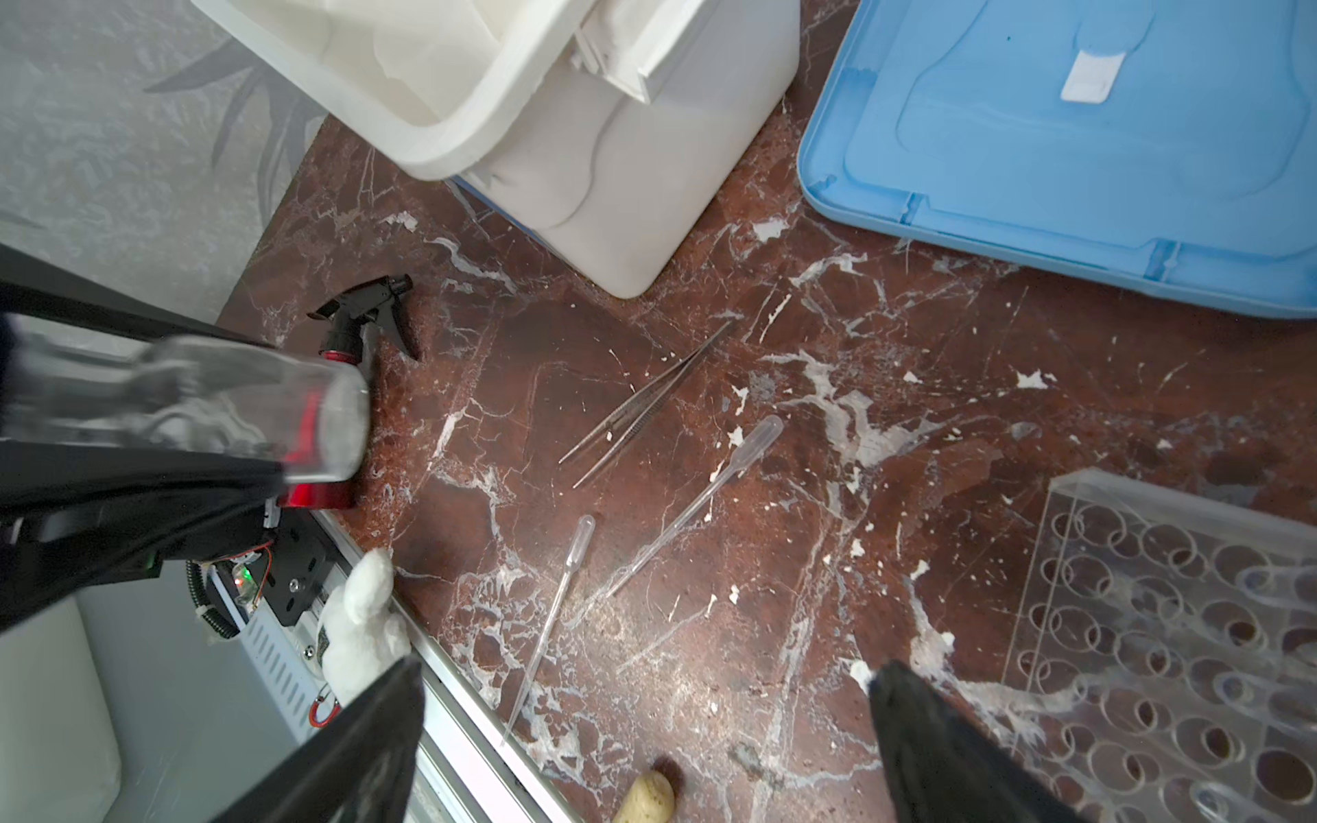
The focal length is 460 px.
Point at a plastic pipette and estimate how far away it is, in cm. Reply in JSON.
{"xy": [765, 433], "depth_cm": 25.7}
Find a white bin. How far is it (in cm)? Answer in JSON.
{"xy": [592, 110], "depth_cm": 18.3}
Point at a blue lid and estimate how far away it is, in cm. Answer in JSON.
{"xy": [1154, 190], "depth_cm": 21.4}
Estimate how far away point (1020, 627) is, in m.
0.204
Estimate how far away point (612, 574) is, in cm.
28.5
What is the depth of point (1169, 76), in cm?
22.0
